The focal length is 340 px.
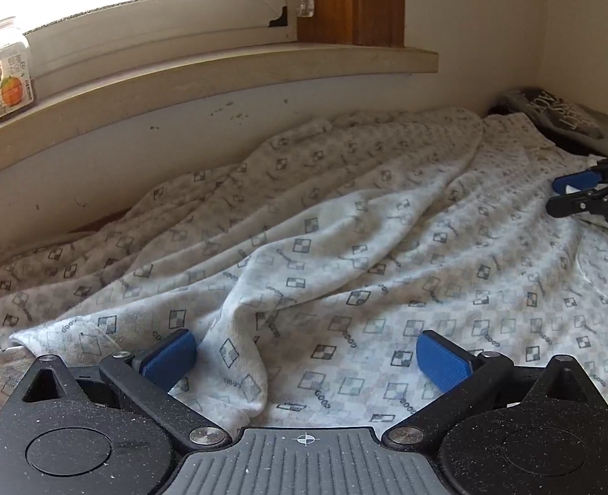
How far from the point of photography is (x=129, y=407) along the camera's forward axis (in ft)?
0.229

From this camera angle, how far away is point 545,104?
0.482 m

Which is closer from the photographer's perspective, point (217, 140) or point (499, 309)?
point (499, 309)

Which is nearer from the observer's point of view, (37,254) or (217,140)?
(37,254)

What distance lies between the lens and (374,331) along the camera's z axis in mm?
150

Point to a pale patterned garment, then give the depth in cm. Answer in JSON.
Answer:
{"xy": [344, 270], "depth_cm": 17.3}

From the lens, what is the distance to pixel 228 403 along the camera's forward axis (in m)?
0.122

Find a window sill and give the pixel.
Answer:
(207, 78)

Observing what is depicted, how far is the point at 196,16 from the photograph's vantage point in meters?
0.288

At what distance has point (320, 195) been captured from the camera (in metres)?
0.246

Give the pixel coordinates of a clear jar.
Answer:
[6,70]

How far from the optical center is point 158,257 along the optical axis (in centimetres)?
18.6

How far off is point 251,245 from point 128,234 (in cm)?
8.6

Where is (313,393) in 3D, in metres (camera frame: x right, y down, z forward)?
(0.004, 0.058, 0.128)

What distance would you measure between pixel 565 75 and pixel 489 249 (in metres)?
0.737

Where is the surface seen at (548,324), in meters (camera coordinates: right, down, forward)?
(0.132, 0.041, 0.146)

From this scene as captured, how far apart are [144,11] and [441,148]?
13.36 inches

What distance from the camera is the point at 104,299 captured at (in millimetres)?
153

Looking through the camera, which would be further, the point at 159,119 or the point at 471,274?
the point at 159,119

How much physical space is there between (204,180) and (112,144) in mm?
83
